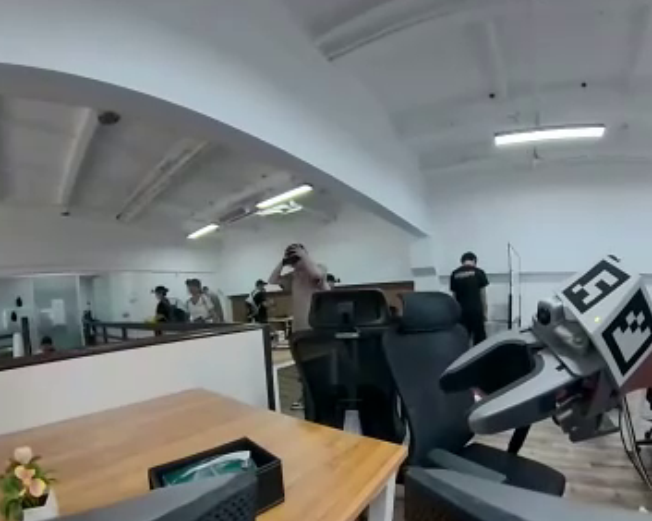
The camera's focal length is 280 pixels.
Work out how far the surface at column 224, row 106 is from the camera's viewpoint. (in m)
1.628 m from the camera.

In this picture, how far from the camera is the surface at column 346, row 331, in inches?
Somewhere near 42.4 in.

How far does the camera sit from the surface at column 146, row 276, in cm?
The camera is 547.0 cm from the surface at column 146, row 276.

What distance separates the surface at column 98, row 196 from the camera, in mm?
Somewhere near 4800 mm.

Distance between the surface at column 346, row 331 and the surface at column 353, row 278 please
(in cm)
About 409.5 cm apart.

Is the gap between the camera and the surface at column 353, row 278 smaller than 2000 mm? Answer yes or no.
No

